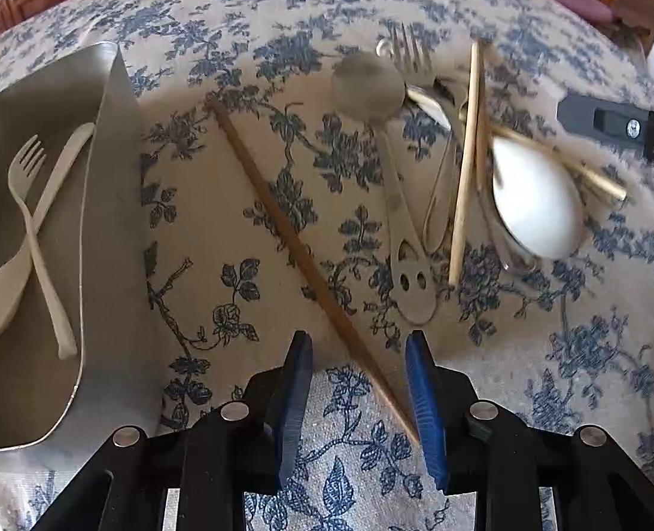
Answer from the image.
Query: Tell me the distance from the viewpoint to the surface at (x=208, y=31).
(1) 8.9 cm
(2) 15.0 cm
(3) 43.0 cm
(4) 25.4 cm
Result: 4
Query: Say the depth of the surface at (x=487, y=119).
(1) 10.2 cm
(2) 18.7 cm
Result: 2
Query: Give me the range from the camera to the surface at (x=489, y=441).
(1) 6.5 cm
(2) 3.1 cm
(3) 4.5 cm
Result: 1
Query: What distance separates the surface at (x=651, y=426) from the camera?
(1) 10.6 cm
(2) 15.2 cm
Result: 1
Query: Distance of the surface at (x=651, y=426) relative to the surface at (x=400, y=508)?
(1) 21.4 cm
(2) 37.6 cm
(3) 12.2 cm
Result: 3
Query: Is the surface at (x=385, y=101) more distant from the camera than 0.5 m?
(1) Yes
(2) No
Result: 2
